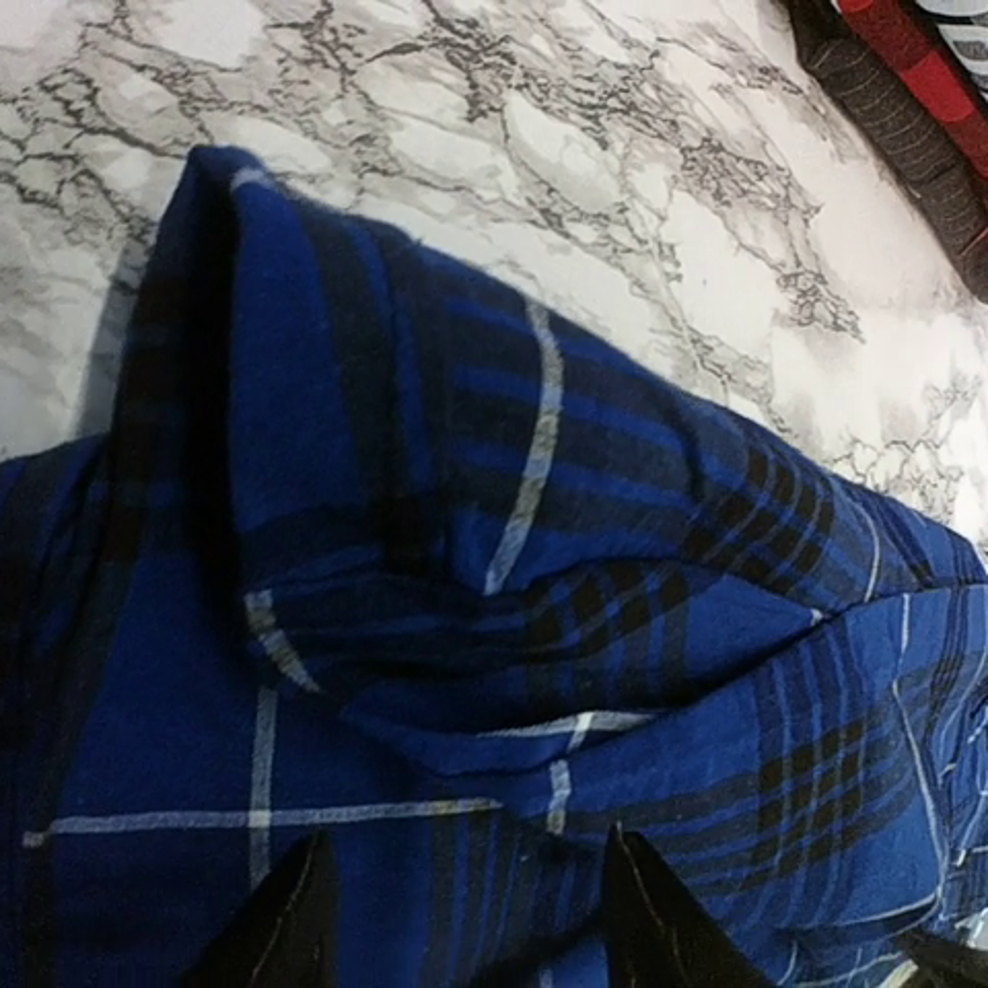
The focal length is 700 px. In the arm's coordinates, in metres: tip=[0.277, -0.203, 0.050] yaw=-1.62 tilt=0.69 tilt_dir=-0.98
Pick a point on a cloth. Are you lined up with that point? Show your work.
Cloth: pixel (402, 575)
Spot straight below the gripper: (371, 790)
Error right in the image ≈ -0.005 m (measured parallel to the ground, though from here the point appears right of the landing spot)
Error up in the image ≈ 0.044 m
Image right, in the arm's axes = (cos(yaw), sin(yaw)) = (cos(-1.62), sin(-1.62)) = (-0.049, -0.999)
Image up, in the arm's axes = (-sin(yaw), cos(yaw)) = (0.999, -0.049)
Move = error right × image right + error up × image up = -0.005 × (-0.049, -0.999) + 0.044 × (0.999, -0.049) = (0.044, 0.003) m
New position = tip + move = (0.277, -0.203) + (0.044, 0.003) = (0.321, -0.200) m
Length of the move = √(0.044² + 0.003²) = 0.044 m
Lined up (within 0.02 m)? 0.044 ≥ 0.02, so no
